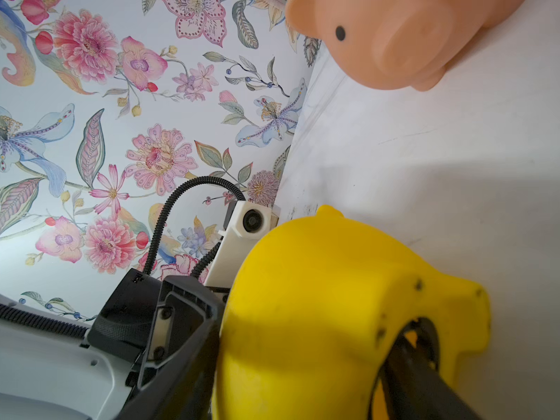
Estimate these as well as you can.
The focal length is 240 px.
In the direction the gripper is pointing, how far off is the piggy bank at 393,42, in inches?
2.9
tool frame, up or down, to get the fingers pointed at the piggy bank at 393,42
up
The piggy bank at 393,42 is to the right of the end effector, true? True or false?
True
